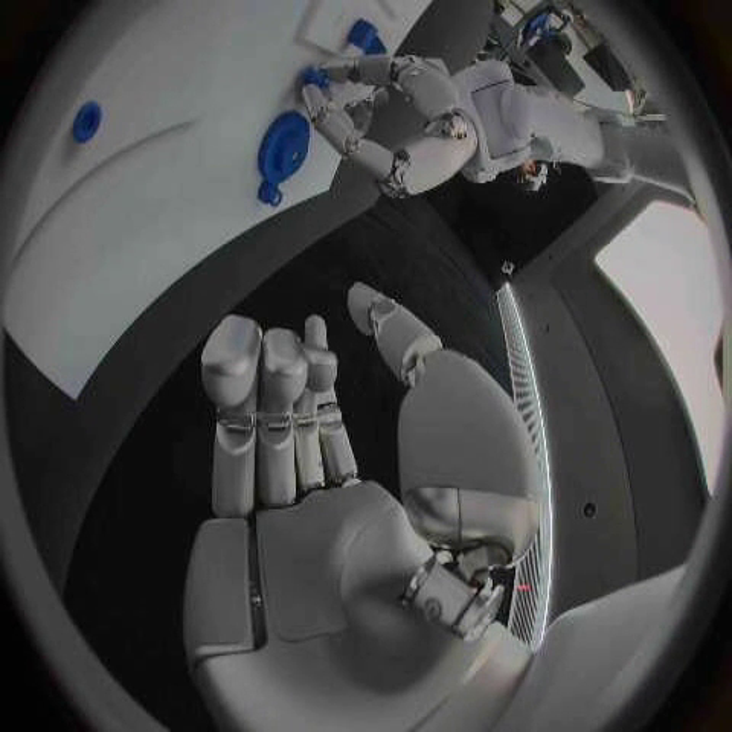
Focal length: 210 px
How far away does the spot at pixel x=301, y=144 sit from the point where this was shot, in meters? 0.144 m
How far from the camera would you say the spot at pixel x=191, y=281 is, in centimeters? 15.3 cm
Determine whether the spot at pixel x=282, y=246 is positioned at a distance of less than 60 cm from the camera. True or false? True
